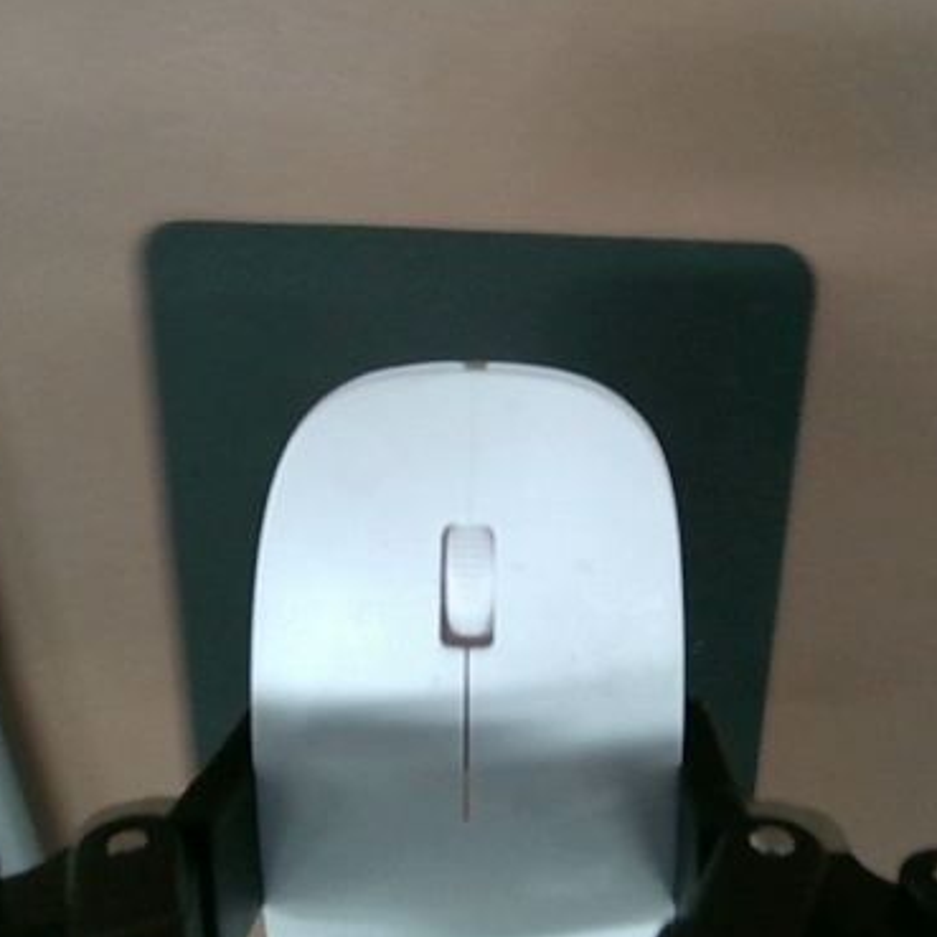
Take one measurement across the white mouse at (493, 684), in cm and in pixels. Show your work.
Physical size ~ 5.5 cm
Opposite edges: (252, 684), (681, 684)
Size in the image = 681 - 252 = 429 px
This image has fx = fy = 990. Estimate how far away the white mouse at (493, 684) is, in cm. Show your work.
Distance = focal length * physical size / size in the image = 990 * 5.5 / 429 = 12.7 cm
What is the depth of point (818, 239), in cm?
22.9
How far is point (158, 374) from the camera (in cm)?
25.0
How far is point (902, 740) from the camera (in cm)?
27.1
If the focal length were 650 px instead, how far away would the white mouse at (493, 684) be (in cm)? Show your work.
Distance = focal length * physical size / size in the image = 650 * 5.5 / 429 = 8.3 cm
